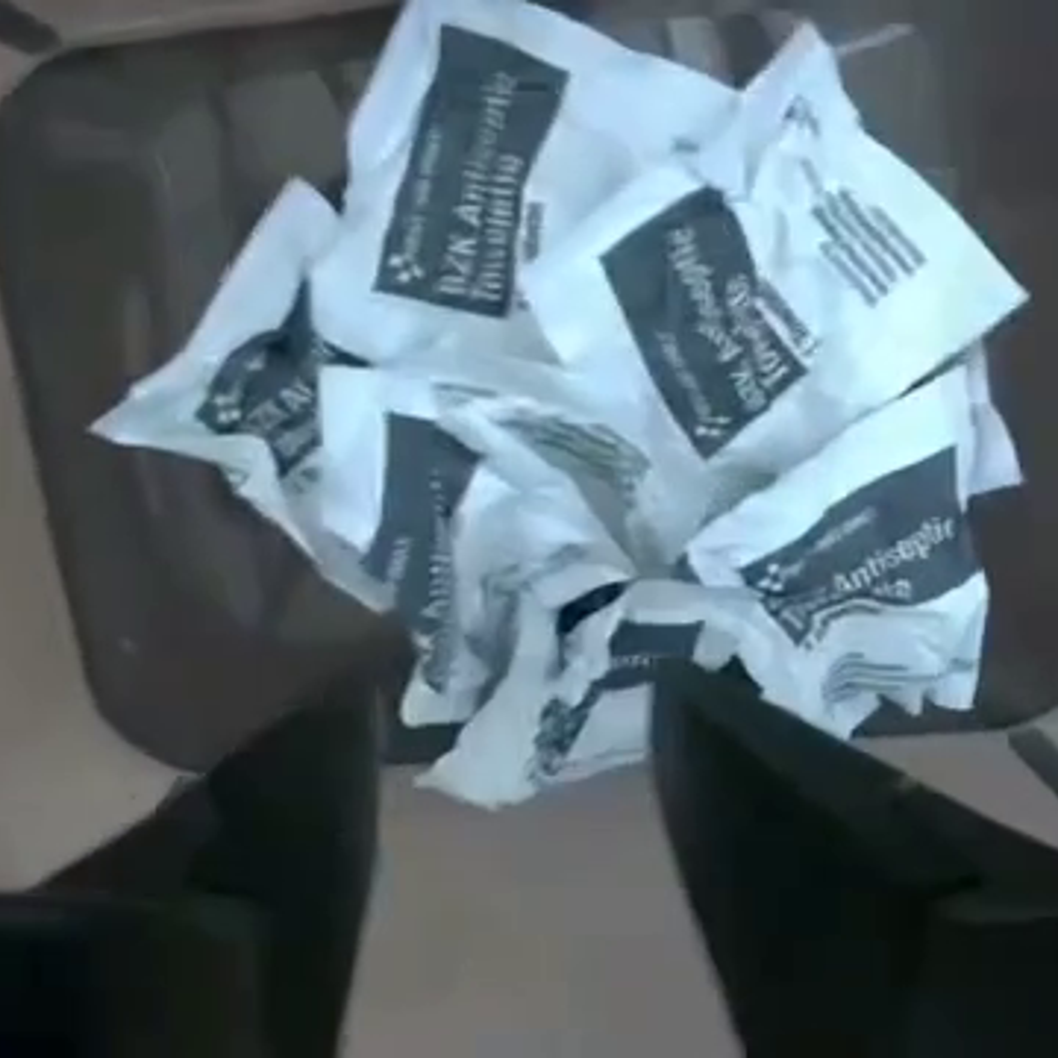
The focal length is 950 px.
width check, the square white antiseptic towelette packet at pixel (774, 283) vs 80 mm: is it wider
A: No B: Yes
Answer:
A: No
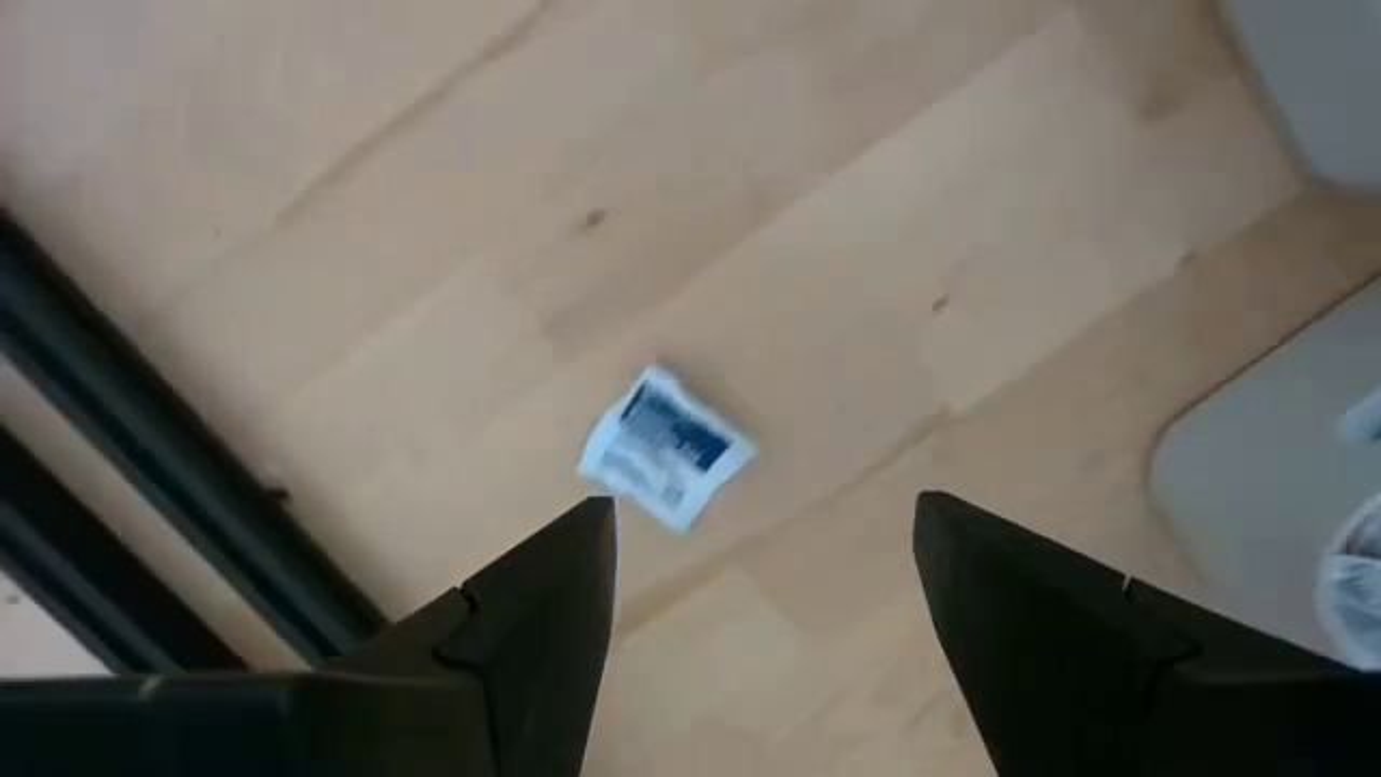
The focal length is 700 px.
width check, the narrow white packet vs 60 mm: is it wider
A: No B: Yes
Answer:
A: No
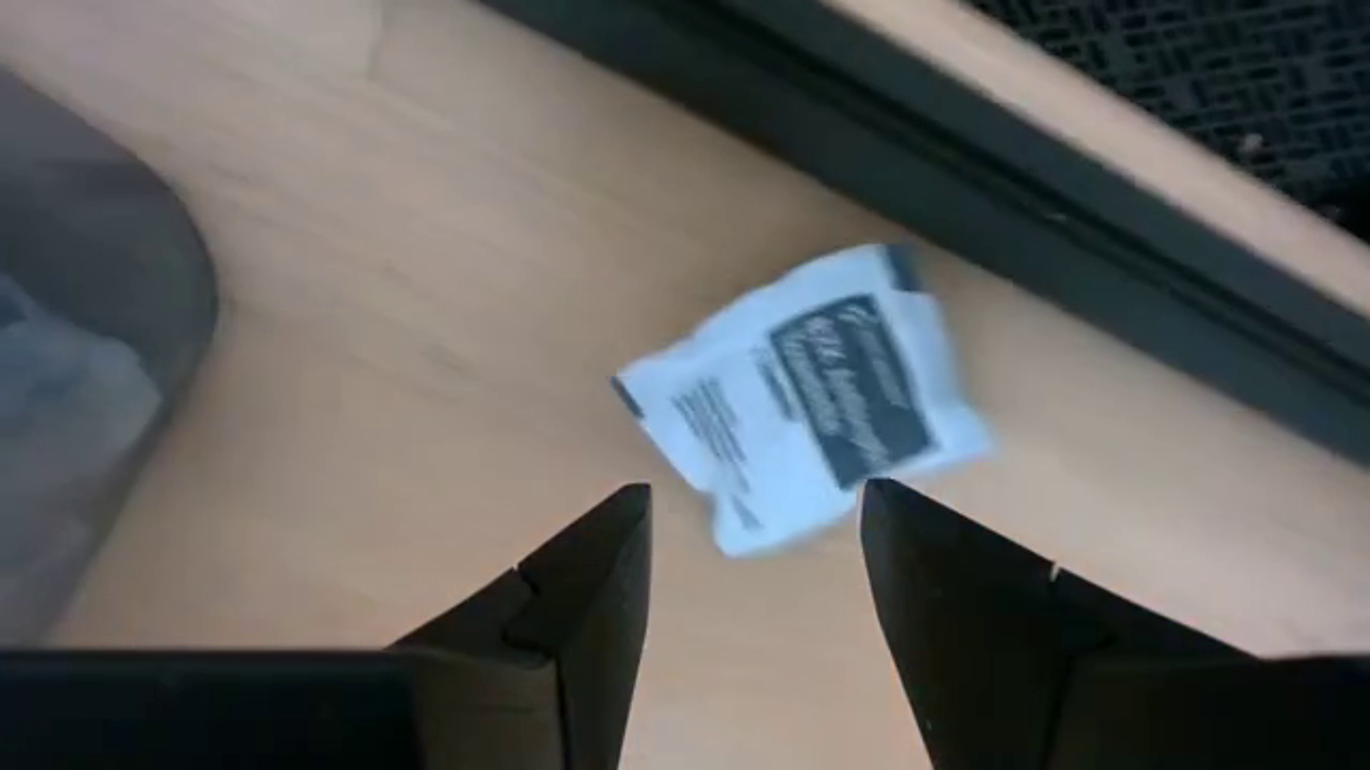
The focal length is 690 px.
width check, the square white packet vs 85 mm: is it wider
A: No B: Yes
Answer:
A: No
